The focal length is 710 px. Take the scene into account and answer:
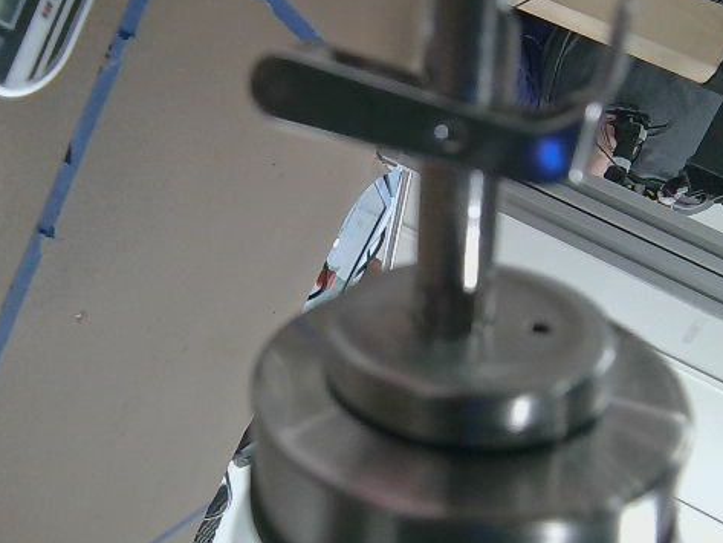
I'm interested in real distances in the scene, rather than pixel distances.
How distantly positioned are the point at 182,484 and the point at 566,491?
0.500 meters

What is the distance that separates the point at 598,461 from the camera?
0.451 feet

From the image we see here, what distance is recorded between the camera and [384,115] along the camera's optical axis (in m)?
0.135

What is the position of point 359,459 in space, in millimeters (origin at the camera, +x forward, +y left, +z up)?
(136, 0, -37)

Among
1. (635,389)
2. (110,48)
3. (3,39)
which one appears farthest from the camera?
(110,48)

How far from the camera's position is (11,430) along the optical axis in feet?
1.020

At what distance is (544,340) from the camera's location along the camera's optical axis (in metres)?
0.153

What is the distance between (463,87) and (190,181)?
0.246 metres

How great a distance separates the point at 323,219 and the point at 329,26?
0.195 m

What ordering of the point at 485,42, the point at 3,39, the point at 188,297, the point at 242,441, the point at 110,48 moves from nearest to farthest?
1. the point at 485,42
2. the point at 3,39
3. the point at 110,48
4. the point at 188,297
5. the point at 242,441

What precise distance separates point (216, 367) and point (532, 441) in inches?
16.11

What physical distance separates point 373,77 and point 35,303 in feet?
0.675

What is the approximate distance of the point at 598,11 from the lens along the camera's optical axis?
1.183 metres

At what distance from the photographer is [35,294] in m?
0.283

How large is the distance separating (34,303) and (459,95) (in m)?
0.216

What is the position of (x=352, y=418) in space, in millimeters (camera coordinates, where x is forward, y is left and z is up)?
(146, 2, -30)

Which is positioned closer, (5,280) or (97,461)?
(5,280)

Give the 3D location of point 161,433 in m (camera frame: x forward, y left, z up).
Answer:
(0.479, 0.137, -0.111)

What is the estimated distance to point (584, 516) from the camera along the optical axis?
128 mm

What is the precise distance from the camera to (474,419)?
0.134m

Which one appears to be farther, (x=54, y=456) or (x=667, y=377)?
(x=54, y=456)

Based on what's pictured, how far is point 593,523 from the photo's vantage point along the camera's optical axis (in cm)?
12.9

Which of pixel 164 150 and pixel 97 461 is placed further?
pixel 97 461
